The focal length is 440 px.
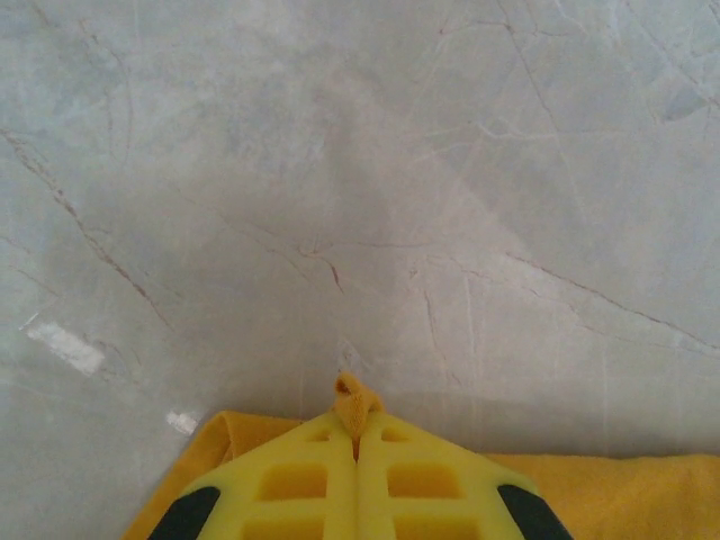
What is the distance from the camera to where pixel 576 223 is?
4.08 inches

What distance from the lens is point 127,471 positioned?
10.2 centimetres

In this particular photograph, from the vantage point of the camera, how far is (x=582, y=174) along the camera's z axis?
0.330ft

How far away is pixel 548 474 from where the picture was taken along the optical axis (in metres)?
0.113

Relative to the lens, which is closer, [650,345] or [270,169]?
[270,169]

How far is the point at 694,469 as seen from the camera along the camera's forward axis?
12.2 centimetres

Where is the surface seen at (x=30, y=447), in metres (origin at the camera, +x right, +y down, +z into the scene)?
(-0.071, 0.039, 0.096)

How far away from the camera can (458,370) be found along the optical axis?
10.9cm

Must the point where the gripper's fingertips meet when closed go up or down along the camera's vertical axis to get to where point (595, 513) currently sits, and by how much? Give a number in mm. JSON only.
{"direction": "down", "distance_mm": 28}

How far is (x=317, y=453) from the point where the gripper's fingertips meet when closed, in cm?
2.1

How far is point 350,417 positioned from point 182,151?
0.201 feet

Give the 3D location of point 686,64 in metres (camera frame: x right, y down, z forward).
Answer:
(0.074, -0.046, 0.098)

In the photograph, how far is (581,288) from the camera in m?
0.108

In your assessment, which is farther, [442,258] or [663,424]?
[663,424]

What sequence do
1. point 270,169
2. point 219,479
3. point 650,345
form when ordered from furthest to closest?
point 650,345 → point 270,169 → point 219,479

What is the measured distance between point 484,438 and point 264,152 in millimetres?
90

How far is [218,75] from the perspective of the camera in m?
0.083

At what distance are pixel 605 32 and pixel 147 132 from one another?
0.317 ft

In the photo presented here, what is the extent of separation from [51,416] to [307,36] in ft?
0.316

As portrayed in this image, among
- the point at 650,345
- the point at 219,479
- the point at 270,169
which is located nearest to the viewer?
the point at 219,479

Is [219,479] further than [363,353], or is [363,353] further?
[363,353]

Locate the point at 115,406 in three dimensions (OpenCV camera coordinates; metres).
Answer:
(-0.053, 0.030, 0.097)

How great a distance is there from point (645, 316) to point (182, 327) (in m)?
0.114

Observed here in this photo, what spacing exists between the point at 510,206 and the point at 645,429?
0.261 feet

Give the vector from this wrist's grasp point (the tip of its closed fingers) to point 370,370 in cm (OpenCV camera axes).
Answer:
(0.3, -1.2, 1.2)

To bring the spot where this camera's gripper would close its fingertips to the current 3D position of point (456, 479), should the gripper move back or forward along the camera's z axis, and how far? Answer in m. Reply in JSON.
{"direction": "back", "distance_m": 0.026}

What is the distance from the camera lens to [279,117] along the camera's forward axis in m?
0.087
